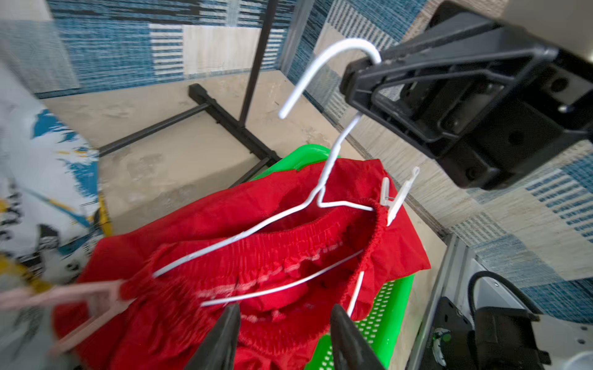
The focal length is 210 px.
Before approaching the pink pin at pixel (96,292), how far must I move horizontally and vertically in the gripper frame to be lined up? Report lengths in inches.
5.5 inches to the left, 2.0 inches down.
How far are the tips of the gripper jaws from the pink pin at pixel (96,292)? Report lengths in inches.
Roughly 6.1 inches.
